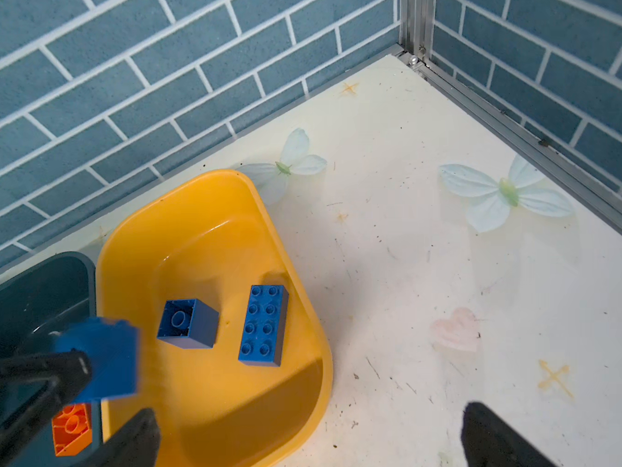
Question: Determine whether the gripper fingers lie to the left or right of the blue brick near (x=20, y=82) in image coordinates.
Answer: Right

Question: Based on this photo, does the orange plate near (x=199, y=246) appear right of the end effector? Reply YES or NO.
Answer: NO

Question: Against the orange plate near (x=199, y=246), is the blue brick near (x=20, y=82) down or up in the picture?
Answer: Up

